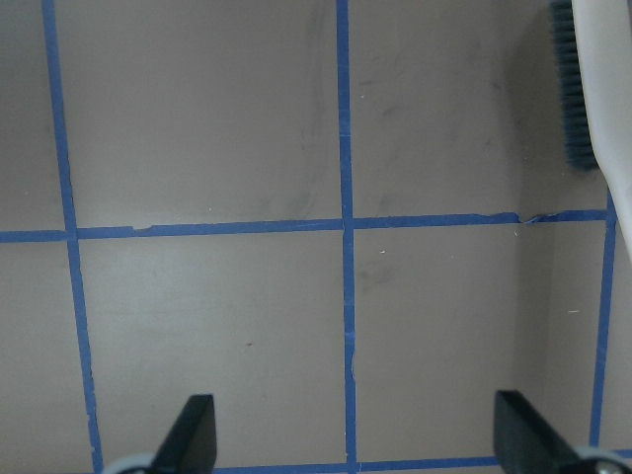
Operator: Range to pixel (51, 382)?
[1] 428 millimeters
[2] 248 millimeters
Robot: [1]
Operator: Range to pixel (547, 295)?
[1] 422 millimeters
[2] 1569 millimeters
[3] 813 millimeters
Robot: [1]
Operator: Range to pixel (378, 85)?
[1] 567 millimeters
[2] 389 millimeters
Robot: [2]
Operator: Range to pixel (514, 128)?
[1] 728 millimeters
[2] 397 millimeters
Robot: [2]
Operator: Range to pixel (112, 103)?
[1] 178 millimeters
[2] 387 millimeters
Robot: [2]
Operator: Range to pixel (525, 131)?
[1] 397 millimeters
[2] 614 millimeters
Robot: [1]
